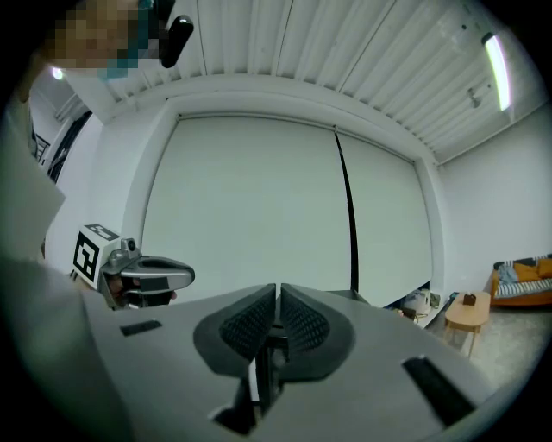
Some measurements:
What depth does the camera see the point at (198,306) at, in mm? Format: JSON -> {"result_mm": 58}
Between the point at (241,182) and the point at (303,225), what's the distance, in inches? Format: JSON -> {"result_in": 23.6}
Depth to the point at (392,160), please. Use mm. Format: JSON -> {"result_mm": 1467}
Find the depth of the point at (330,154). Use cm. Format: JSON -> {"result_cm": 122.1}
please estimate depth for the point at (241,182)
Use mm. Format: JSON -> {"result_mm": 988}
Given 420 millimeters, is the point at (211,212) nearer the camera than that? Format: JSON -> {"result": false}
